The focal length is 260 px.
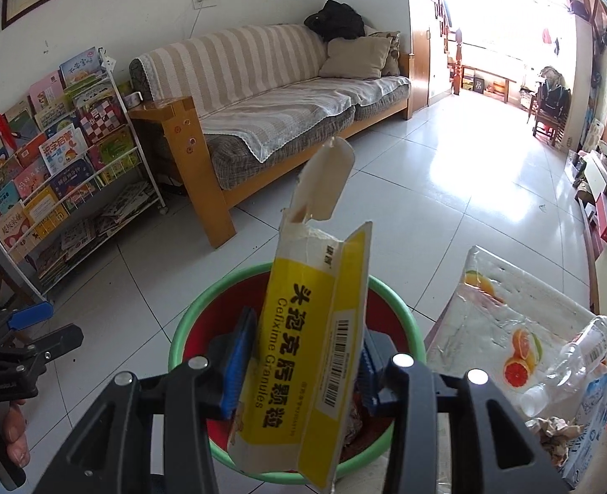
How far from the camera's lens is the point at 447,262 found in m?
0.84

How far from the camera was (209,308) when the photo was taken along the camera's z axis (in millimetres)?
272

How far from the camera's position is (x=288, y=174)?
1.34 metres

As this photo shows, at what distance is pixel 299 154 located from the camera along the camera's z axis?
1105 mm

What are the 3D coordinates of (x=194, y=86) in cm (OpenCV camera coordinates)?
(-55.6, -82.0, 105.5)

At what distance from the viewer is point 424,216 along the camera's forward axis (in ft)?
3.35

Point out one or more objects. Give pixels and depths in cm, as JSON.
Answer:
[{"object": "medicine box", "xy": [302, 344], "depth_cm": 9.8}, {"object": "bin", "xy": [403, 315], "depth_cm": 22.7}]

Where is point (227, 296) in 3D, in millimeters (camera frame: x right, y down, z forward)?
(-88, 57, 289)

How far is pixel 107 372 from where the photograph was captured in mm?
634

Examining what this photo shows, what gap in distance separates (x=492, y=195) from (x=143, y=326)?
1706 millimetres

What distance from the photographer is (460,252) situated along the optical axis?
34.07 inches

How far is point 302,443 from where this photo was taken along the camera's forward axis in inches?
3.28

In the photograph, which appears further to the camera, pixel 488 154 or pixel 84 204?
pixel 488 154

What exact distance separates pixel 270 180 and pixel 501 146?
1885 mm

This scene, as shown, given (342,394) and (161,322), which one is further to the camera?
(161,322)

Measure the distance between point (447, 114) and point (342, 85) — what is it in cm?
141.2

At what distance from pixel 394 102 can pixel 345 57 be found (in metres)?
0.49

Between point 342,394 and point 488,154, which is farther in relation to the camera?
point 488,154
